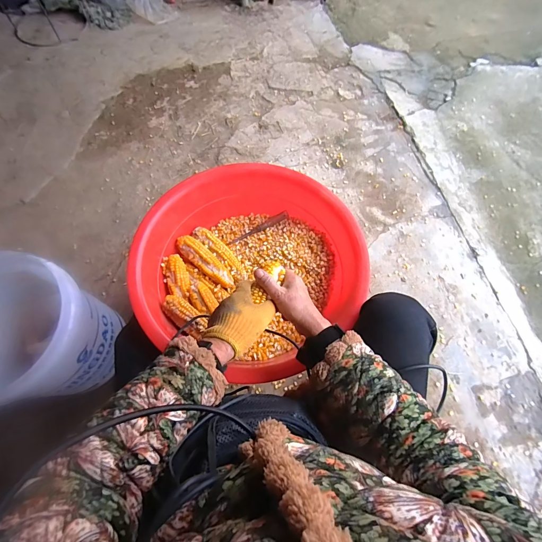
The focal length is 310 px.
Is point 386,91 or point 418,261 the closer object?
point 418,261

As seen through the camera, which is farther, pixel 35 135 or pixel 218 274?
pixel 35 135

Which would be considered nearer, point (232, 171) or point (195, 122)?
point (232, 171)

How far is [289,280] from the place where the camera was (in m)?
0.49

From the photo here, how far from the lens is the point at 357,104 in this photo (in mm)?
1380

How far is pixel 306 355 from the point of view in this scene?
0.46 metres

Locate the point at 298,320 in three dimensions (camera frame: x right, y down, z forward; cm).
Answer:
(4.0, 7.1, 44.3)

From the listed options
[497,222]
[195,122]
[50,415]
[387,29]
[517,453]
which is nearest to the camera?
[517,453]

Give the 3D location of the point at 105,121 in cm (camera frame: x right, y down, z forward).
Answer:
(-68.8, -62.0, 126.8)

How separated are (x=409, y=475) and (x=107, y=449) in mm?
301

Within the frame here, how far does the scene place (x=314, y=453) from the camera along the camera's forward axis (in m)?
0.26

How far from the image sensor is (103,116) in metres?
1.28

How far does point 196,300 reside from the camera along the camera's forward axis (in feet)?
2.04

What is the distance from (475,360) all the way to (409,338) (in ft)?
2.19

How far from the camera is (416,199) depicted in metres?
1.18

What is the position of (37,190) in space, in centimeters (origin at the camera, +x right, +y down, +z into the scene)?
(-85.8, -29.6, 112.4)

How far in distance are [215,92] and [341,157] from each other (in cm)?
65.1

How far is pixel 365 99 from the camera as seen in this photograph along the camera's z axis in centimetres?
139.8

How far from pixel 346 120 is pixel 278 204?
2.783 feet

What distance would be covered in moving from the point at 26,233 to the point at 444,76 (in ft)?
6.36

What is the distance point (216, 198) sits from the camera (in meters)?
0.70

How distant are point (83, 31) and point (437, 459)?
2125 mm

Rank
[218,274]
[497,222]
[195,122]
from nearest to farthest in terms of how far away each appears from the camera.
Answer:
[218,274]
[497,222]
[195,122]
